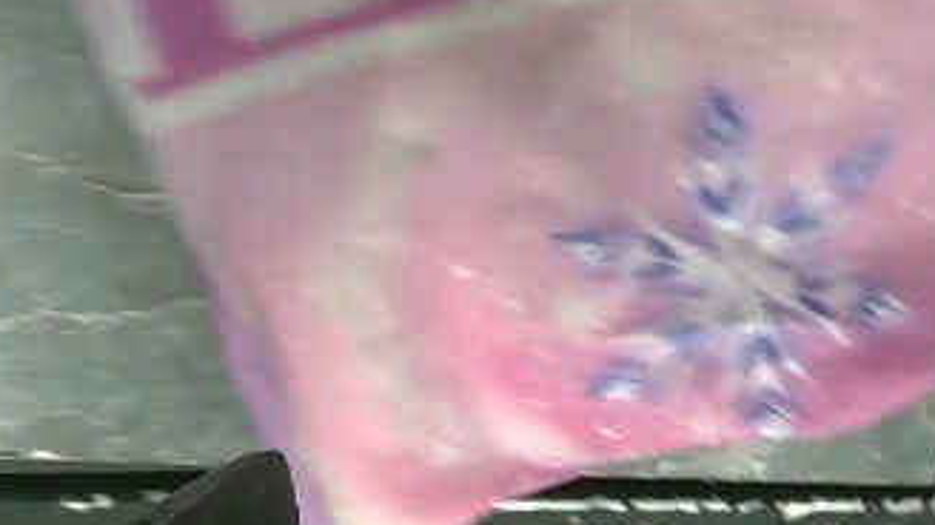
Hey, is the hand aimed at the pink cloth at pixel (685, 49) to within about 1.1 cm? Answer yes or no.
no
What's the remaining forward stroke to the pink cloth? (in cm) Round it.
about 6 cm
